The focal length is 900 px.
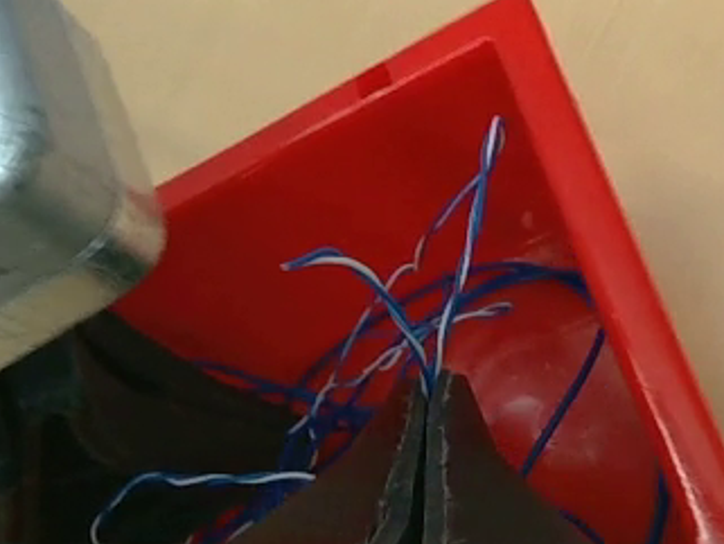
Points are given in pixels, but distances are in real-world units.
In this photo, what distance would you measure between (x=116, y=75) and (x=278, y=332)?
0.167 meters

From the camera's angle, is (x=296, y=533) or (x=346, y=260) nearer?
(x=296, y=533)

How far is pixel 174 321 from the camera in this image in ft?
0.753

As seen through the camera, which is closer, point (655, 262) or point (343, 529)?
point (343, 529)

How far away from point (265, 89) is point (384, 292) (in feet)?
0.387

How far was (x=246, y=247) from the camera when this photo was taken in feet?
0.691

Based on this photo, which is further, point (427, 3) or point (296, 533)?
point (427, 3)

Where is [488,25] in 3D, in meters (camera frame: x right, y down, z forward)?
(0.025, -0.049, 0.176)

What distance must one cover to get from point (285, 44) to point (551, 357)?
0.156m

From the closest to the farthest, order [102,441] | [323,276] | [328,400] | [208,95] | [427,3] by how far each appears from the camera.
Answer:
[102,441] → [323,276] → [328,400] → [427,3] → [208,95]

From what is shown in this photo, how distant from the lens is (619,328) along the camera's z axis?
0.138 metres

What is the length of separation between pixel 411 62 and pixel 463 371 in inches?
3.42

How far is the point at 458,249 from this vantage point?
0.738ft

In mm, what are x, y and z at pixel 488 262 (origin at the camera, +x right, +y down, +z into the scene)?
(34, -2, 233)

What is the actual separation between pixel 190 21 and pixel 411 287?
6.58 inches

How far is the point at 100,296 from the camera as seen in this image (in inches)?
4.08

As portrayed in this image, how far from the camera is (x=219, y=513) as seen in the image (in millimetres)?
211

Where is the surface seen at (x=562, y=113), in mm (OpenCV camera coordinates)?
(37, -29, 160)

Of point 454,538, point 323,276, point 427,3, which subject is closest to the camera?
point 454,538

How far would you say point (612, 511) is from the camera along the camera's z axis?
0.201 metres

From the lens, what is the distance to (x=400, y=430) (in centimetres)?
11.5

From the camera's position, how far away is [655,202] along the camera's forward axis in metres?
0.225
